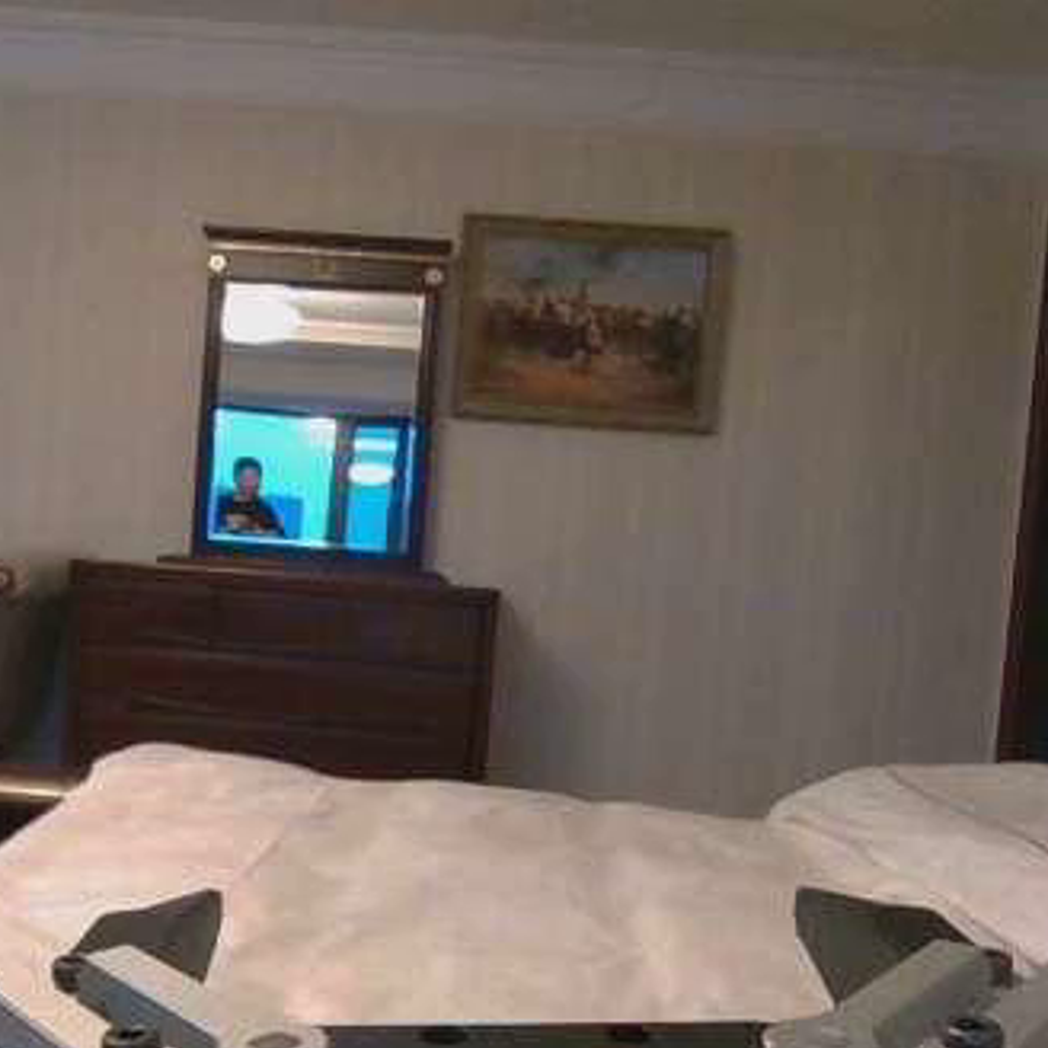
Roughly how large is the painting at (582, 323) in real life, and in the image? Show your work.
Physical span ~ 75.3 cm
Edges: (465, 315), (723, 333)
Apparent span = sqrt((723 - 465)**2 + (333 - 315)**2) = 259 px
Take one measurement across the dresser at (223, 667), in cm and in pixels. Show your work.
Physical span ~ 110.6 cm
Edges: (67, 659), (491, 681)
Apparent span = sqrt((491 - 67)**2 + (681 - 659)**2) = 425 px
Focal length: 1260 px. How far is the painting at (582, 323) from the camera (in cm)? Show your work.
Distance = focal length * physical span / apparent span = 1260 * 75.3 / 259 = 366.3 cm
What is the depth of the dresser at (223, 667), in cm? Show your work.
Distance = focal length * physical span / apparent span = 1260 * 110.6 / 425 = 327.9 cm
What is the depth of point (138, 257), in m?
3.677
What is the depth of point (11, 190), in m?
3.671
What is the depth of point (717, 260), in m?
3.654
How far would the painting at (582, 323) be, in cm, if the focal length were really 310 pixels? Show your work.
Distance = focal length * physical span / apparent span = 310 * 75.3 / 259 = 90.1 cm
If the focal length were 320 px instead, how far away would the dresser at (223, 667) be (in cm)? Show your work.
Distance = focal length * physical span / apparent span = 320 * 110.6 / 425 = 83.3 cm
